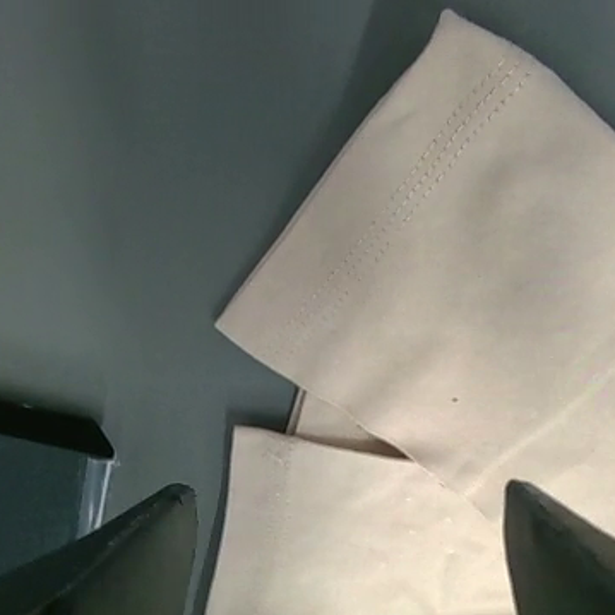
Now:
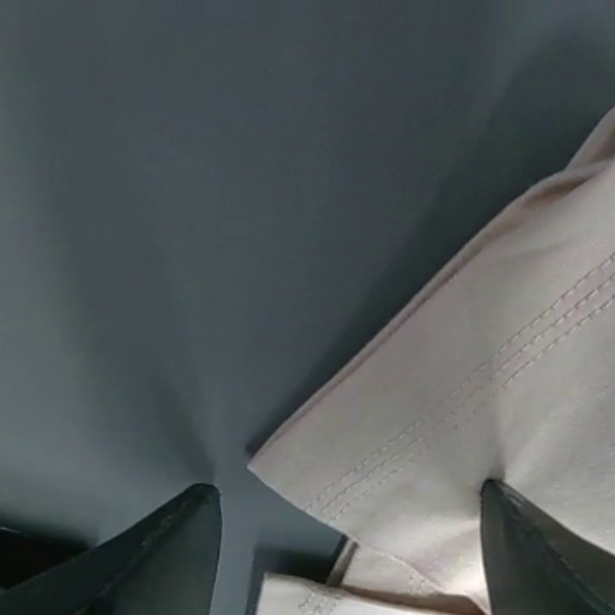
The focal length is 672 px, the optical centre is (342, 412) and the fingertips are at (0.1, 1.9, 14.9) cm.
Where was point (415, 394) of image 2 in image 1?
[332, 247]
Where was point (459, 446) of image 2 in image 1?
[369, 289]
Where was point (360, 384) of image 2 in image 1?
[292, 244]
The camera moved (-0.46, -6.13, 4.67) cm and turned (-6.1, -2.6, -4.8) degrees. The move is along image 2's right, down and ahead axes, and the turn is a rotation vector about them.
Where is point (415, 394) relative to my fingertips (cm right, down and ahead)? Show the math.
Match in image 1: (332, 247)
Lens distortion: small
Corrected for the turn = (332, 247) rotated by (6.1, 2.6, 4.8) degrees = (380, 170)
Disparity in y = 170 - 394 = -224 px
Pixels from centre = 170 - 412 = -242 px
Depth = (focal length * move down - pixels from centre * move ahead) / disparity = (672 * (-6.13) - (-242) * 4.67) / (-224) = (-4119.36 - (-1130.14)) / (-224) = -2989.22 / (-224) = 13.3 cm
Right of the camera = (x - centre x) * depth / focal length = (415 - 342) * 13.3 / 672 = 1.4 cm
Down from the camera = (y - centre y) * depth / focal length = (394 - 412) * 13.3 / 672 = -0.4 cm
Offset = (right, down, depth) - fingertips = (1.4, -0.4, 13.3) - (0.1, 1.9, 14.9) = (1.3, -2.3, -1.6) cm
If I closed now, would that point be between the fingertips? no
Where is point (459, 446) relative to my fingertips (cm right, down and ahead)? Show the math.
Match in image 1: (369, 289)
Lens distortion: small
Corrected for the turn = (369, 289) rotated by (6.1, 2.6, 4.8) degrees = (414, 217)
Disparity in y = 217 - 446 = -229 px
Pixels from centre = 217 - 412 = -195 px
Depth = (focal length * move down - pixels from centre * move ahead) / disparity = (672 * (-6.13) - (-195) * 4.67) / (-229) = (-4119.36 - (-910.65)) / (-229) = -3208.71 / (-229) = 14.0 cm
Right of the camera = (x - centre x) * depth / focal length = (459 - 342) * 14.0 / 672 = 2.4 cm
Down from the camera = (y - centre y) * depth / focal length = (446 - 412) * 14.0 / 672 = 0.7 cm
Offset = (right, down, depth) - fingertips = (2.4, 0.7, 14.0) - (0.1, 1.9, 14.9) = (2.3, -1.2, -0.9) cm
If I closed now, would that point be between the fingertips? maybe
